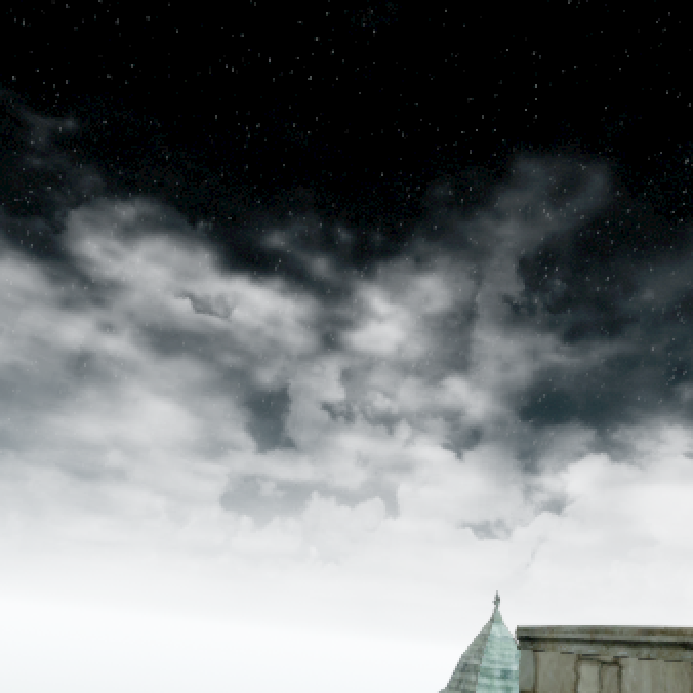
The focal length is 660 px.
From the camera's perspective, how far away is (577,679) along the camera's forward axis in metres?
3.53

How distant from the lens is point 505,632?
35.6 metres

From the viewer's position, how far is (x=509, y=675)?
33.8 meters

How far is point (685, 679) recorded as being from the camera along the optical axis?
273 cm

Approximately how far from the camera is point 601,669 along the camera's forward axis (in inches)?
131
